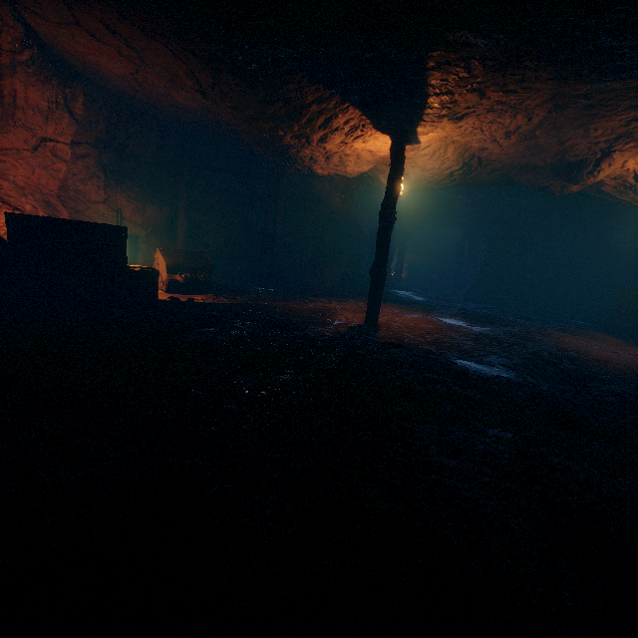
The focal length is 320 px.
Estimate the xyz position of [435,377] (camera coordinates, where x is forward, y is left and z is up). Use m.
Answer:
(4.82, -1.75, -0.88)

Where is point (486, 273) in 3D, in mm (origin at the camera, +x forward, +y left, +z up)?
(16859, -8878, 2397)

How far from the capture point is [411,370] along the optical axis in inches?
193

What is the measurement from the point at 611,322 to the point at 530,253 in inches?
218

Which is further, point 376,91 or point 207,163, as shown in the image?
point 207,163

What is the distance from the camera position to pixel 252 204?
40.4 feet

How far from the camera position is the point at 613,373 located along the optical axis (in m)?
6.62

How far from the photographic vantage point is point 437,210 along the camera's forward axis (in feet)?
56.4

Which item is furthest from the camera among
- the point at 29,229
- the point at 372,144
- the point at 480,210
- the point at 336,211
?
the point at 480,210

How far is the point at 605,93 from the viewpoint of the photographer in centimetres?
630

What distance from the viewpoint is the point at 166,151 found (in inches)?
439

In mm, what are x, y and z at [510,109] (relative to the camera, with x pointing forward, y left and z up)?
(7105, -4274, 4674)

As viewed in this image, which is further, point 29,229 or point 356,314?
point 356,314

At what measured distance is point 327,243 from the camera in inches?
593

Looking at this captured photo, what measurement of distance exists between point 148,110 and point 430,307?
11.5 meters

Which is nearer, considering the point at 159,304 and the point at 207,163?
the point at 159,304

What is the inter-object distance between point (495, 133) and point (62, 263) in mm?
10641

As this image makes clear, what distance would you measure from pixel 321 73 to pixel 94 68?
573 centimetres

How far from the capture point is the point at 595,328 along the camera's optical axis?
524 inches

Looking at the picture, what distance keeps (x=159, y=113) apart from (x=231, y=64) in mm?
5714

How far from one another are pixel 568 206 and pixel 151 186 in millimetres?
17348

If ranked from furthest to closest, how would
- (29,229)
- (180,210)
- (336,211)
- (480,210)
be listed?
(480,210) → (336,211) → (180,210) → (29,229)

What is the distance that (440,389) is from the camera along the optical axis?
14.5 feet
